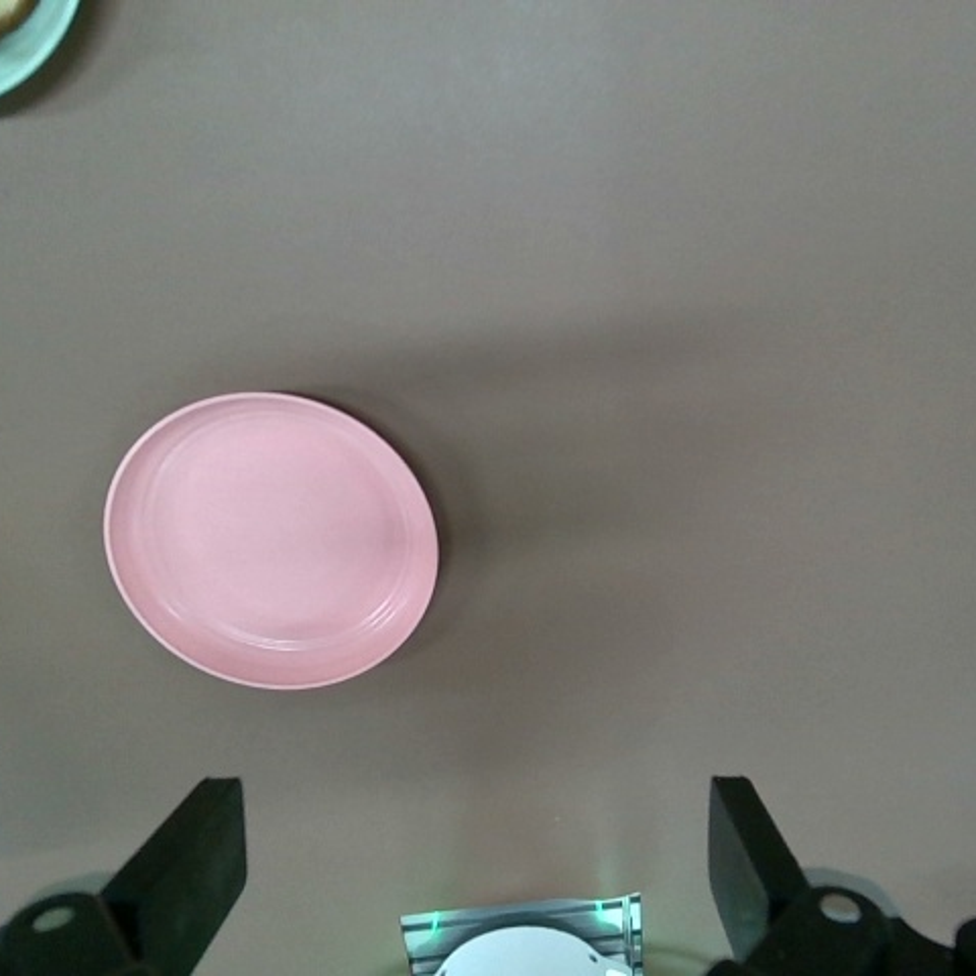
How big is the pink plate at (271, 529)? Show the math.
Real size ~ 19.6 cm
Edge pixels: (106, 540), (436, 540)
Size in the image = 436 - 106 = 330 px
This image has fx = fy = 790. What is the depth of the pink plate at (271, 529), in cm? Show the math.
Distance = focal length * real size / size in the image = 790 * 19.6 / 330 = 46.9 cm
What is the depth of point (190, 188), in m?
0.418
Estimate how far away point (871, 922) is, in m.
0.101
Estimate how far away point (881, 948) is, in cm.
9.7
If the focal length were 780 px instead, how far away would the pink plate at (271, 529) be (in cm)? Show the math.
Distance = focal length * real size / size in the image = 780 * 19.6 / 330 = 46.3 cm
